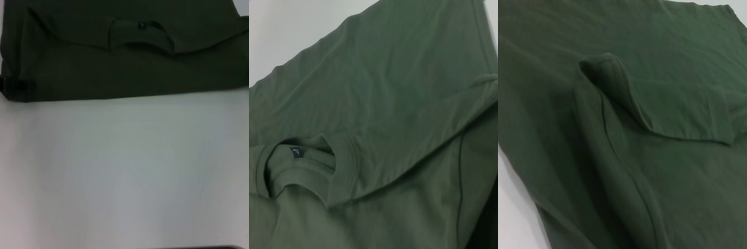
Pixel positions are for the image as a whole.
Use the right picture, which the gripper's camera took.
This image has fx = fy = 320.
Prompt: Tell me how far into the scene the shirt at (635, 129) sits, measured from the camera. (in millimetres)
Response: It's roughly 306 millimetres from the lens.

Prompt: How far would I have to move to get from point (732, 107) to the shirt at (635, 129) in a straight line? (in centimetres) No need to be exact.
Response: Just about 16 centimetres.

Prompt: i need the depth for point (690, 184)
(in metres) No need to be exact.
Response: Approximately 0.28 metres.

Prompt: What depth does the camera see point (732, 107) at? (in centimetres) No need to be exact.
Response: Estimated at 40 centimetres.

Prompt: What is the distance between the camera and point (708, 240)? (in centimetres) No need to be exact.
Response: Approximately 25 centimetres.

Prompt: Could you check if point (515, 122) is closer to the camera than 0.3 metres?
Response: yes

